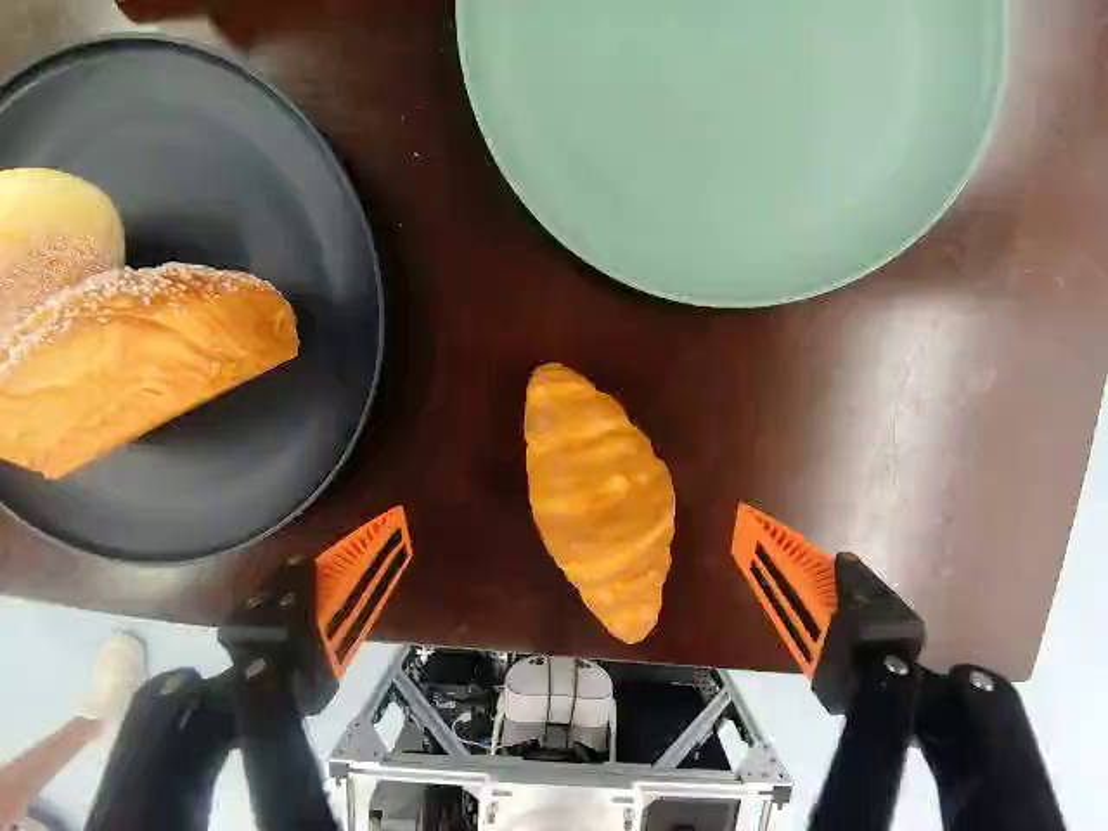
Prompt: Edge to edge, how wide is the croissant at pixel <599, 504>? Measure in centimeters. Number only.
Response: 6.6

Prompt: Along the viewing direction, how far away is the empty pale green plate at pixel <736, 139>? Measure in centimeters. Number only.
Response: 20.0

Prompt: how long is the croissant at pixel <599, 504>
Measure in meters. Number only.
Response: 0.123

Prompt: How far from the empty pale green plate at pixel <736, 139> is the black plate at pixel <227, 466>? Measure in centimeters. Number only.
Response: 31.1

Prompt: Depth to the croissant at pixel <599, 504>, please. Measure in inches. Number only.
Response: 7.1

